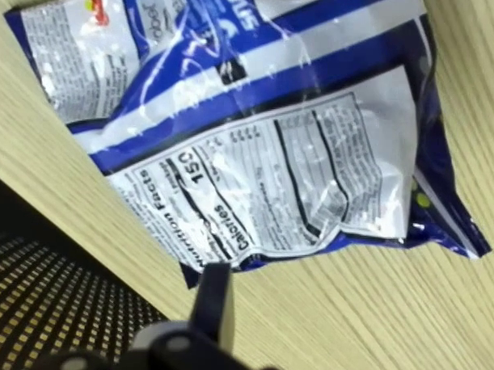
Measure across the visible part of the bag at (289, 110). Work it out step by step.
Actual size: about 12.0 cm
Endpoints: (95, 163), (432, 72)
Apparent size = sqrt((432 - 95)^2 + (163 - 72)^2) = 349 px
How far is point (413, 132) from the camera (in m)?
0.17
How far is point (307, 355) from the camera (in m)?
0.37
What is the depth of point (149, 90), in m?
0.19
